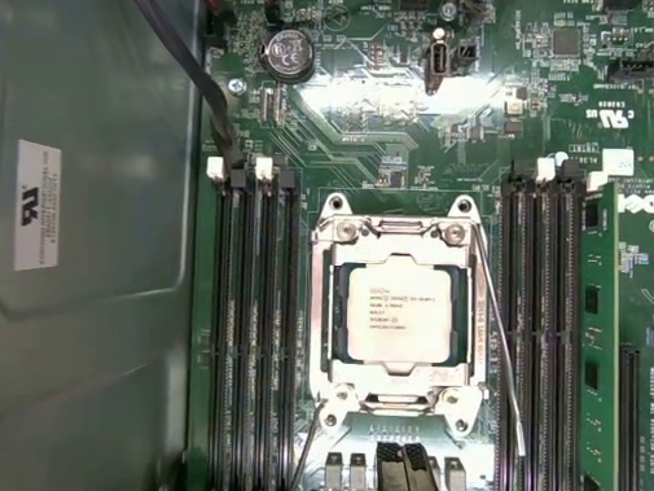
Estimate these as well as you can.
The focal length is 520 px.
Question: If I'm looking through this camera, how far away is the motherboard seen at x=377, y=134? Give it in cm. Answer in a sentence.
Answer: Relative to the camera, the motherboard seen at x=377, y=134 sits at a depth of 22.3 cm.

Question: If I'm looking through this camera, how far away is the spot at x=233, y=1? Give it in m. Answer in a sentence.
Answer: From where the picture was taken, the spot at x=233, y=1 is about 0.222 m away.

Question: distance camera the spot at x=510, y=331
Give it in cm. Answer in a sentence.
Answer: The camera is separated from the spot at x=510, y=331 by 21.8 cm.

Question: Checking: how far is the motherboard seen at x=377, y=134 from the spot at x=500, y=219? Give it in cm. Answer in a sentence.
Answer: Measured in 3D, the distance from the motherboard seen at x=377, y=134 to the spot at x=500, y=219 is 6.5 cm.

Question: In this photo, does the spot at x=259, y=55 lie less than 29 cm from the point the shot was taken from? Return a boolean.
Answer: True

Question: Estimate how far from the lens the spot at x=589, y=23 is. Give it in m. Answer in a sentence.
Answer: The distance from the camera to the spot at x=589, y=23 is 0.221 m.

